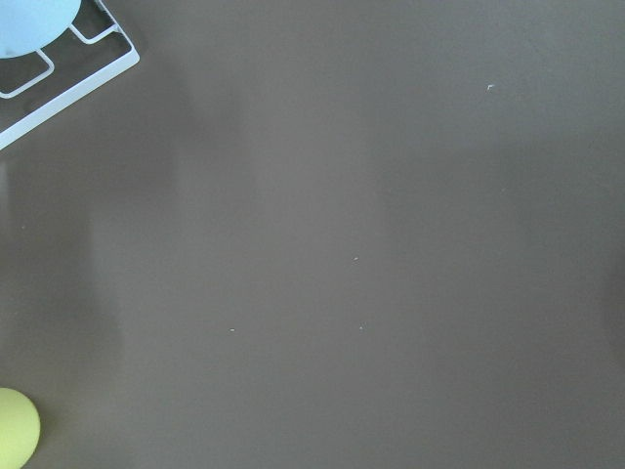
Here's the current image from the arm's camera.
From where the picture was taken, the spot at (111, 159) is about 34 cm away.
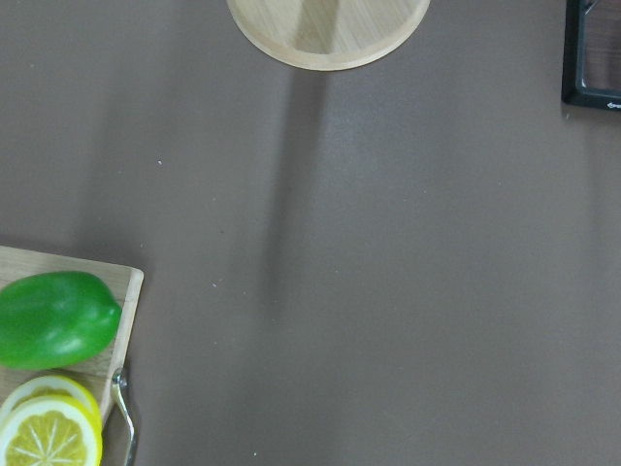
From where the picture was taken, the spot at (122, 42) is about 33 cm away.
